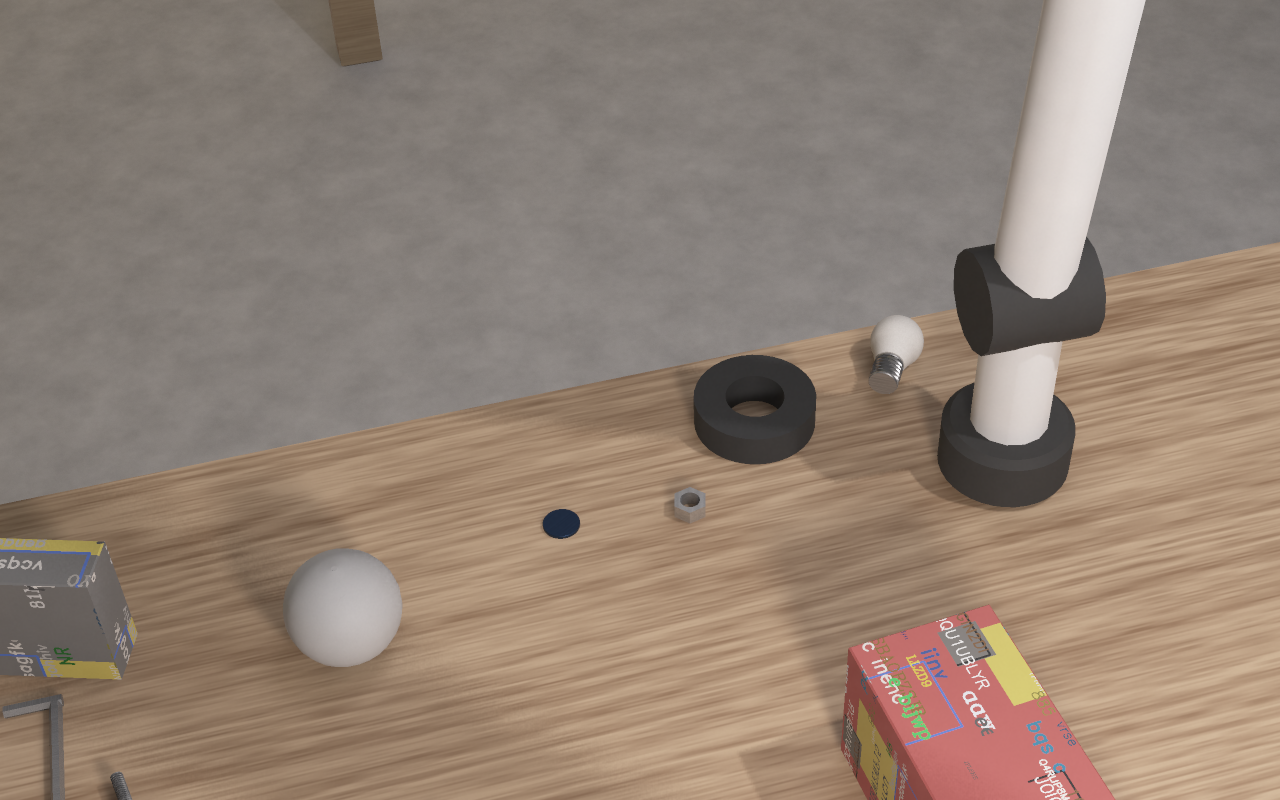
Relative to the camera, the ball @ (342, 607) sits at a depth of 83.8 cm.
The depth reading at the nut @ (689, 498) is 94.3 cm.
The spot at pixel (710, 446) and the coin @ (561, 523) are 9.5 cm apart.
